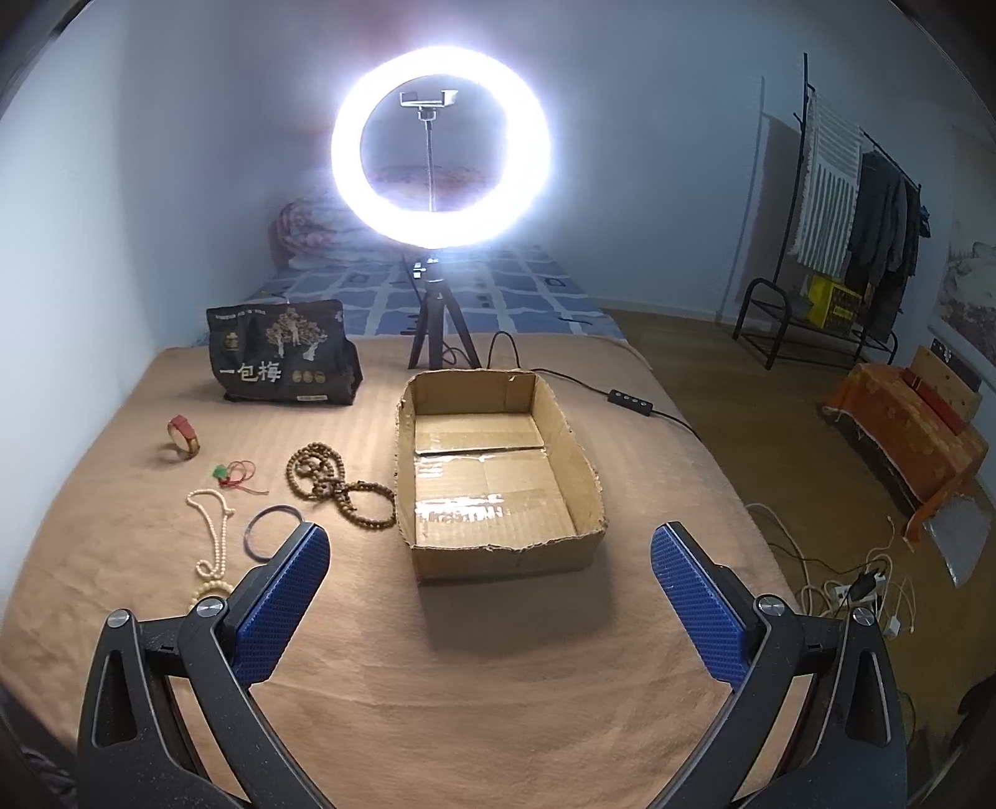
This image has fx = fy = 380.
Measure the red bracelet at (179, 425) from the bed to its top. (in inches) 2.0 inches
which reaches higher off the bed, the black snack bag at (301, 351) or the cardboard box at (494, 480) the black snack bag
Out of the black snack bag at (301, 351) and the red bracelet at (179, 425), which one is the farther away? the black snack bag
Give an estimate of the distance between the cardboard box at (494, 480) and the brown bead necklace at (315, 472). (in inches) 7.9 inches
